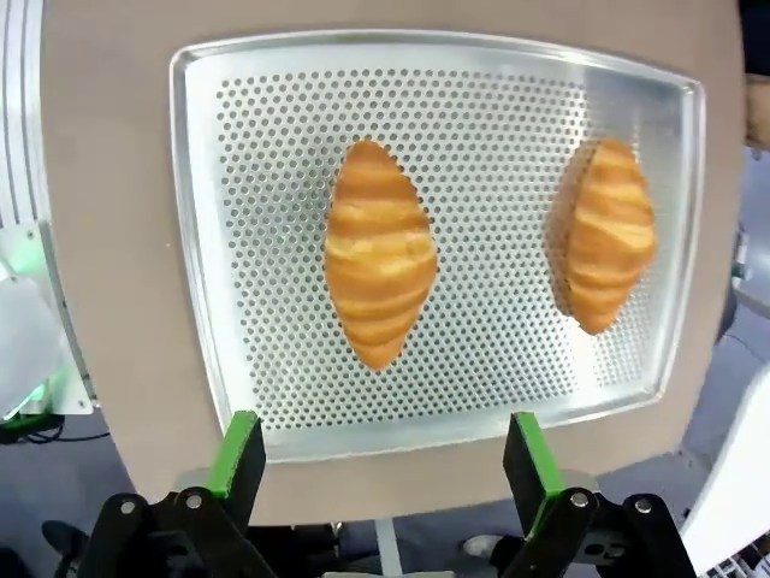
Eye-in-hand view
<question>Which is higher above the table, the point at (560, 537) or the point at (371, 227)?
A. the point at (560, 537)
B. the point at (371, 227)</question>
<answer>A. the point at (560, 537)</answer>
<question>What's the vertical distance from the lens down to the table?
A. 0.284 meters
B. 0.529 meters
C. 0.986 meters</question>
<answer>A. 0.284 meters</answer>
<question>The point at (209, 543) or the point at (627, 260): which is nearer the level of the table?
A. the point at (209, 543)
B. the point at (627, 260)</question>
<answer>B. the point at (627, 260)</answer>
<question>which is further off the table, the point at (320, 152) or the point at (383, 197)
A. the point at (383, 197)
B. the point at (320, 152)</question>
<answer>A. the point at (383, 197)</answer>
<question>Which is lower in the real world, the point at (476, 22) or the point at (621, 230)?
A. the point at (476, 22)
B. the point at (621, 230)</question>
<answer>A. the point at (476, 22)</answer>
